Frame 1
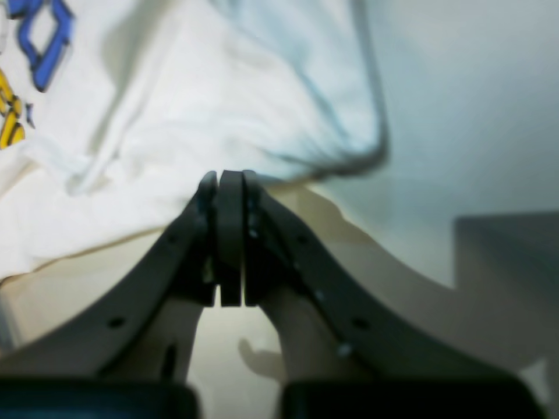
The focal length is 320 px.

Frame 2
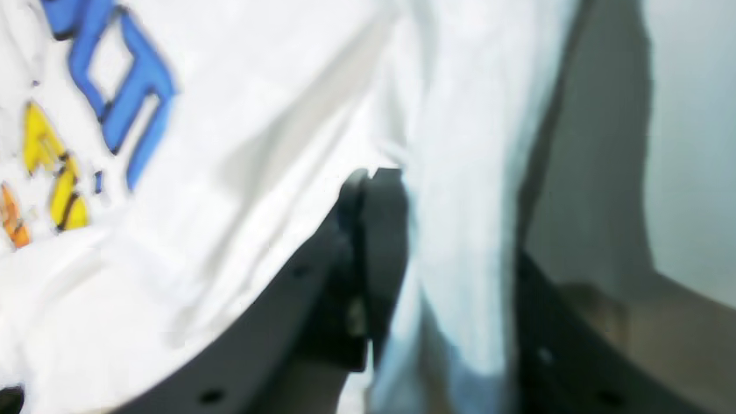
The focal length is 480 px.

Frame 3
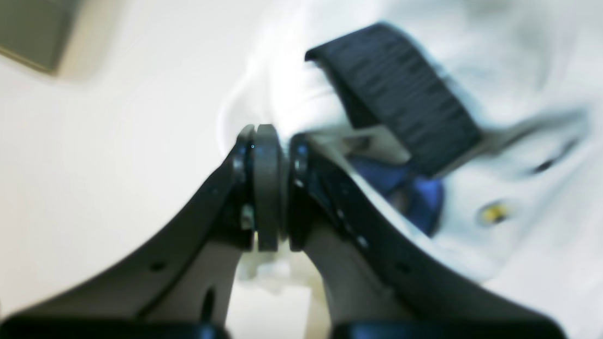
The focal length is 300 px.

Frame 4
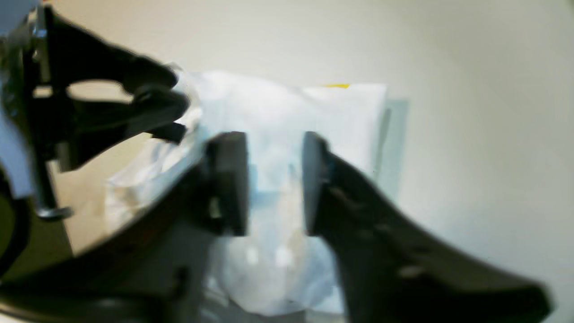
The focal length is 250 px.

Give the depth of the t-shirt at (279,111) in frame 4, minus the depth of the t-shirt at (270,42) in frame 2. 91 mm
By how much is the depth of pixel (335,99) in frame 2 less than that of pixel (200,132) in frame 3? 123 mm
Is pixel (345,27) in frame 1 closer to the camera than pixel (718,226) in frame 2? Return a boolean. false
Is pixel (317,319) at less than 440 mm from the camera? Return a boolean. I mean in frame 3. true
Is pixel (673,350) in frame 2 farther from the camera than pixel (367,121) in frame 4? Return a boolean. false
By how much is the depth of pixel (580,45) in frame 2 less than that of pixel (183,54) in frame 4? 224 mm
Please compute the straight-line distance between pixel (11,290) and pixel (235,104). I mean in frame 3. approximately 344 mm
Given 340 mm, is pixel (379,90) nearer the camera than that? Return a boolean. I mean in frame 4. true
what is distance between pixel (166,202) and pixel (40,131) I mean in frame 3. approximately 280 mm
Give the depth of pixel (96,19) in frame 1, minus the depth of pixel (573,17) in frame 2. 81 mm
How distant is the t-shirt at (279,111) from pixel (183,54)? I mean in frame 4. approximately 178 mm
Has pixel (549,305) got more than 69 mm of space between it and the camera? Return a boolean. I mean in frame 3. true
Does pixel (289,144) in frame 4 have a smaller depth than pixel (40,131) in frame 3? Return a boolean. true
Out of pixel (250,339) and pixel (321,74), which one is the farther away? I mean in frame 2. pixel (321,74)
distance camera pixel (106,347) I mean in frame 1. approximately 50 mm
